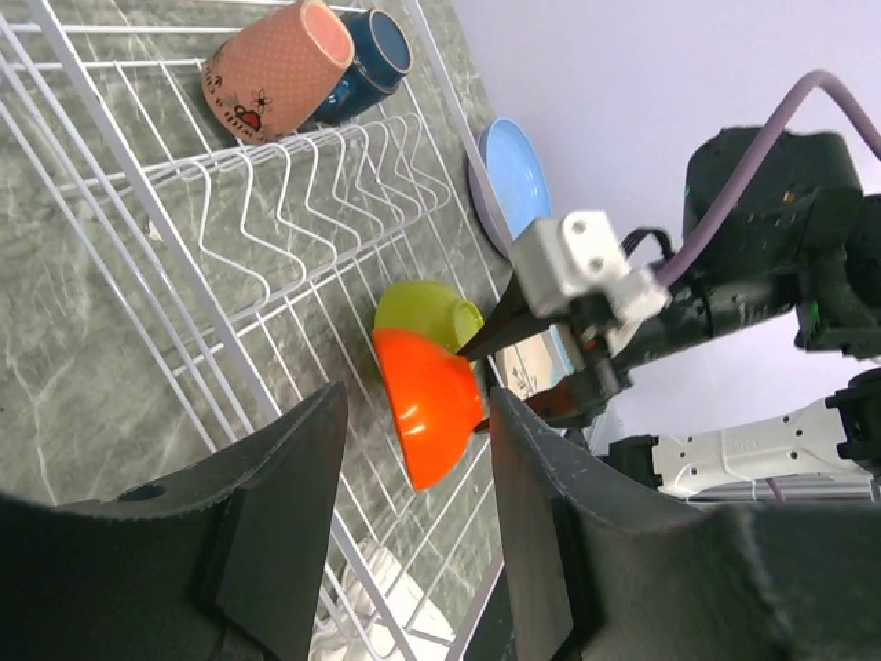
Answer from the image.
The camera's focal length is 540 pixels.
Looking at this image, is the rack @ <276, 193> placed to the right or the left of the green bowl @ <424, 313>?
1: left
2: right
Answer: 1
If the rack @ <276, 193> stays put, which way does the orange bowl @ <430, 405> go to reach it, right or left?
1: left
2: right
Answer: 1
